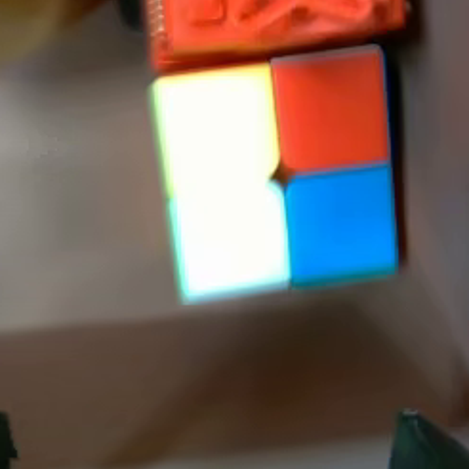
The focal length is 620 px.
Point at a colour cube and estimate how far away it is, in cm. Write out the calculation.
Pixel: (273, 126)
Endpoints: (167, 188), (390, 159)
Size in pixels = √((390 - 167)² + (188 - 159)²) = 225 px
True size ≈ 4.8 cm
Depth = focal length · true size / size in pixels = 620 · 4.8 / 225 = 13.2 cm
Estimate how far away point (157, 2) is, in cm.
11.1
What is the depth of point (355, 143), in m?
0.130
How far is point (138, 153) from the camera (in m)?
0.180
